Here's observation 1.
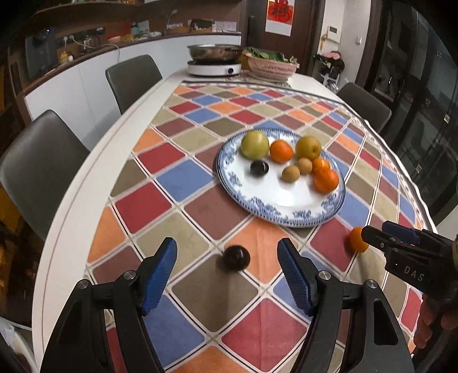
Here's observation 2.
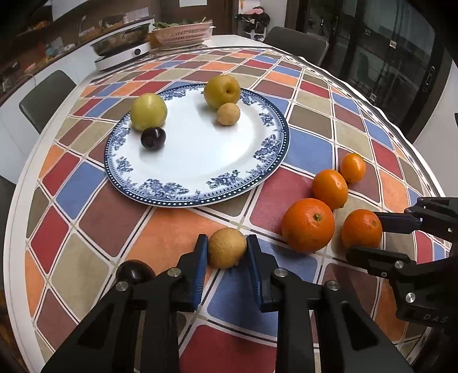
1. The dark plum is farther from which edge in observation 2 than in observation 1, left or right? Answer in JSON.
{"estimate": "right"}
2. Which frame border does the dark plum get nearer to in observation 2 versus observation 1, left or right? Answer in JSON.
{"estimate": "left"}
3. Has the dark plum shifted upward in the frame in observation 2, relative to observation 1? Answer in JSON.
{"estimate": "yes"}
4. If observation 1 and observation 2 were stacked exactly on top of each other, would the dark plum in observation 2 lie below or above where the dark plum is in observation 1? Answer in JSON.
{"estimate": "above"}
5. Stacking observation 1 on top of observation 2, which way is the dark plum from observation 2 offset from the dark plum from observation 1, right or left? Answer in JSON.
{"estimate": "left"}
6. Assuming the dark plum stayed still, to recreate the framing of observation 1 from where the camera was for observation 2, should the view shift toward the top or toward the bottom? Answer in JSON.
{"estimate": "toward the top"}
